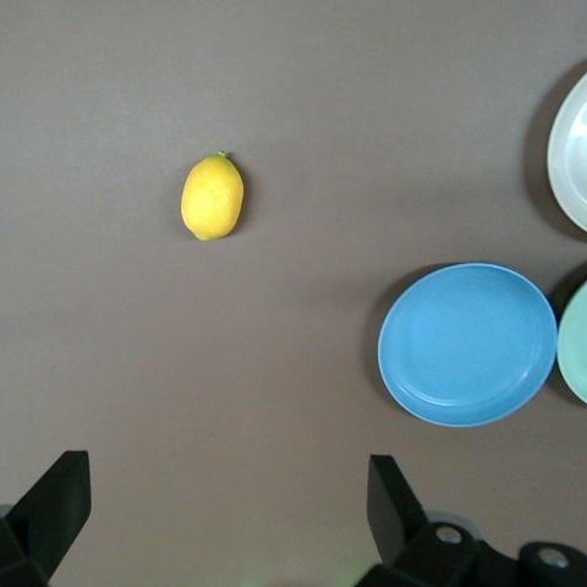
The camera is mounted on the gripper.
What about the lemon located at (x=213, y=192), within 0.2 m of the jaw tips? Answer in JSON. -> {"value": false}
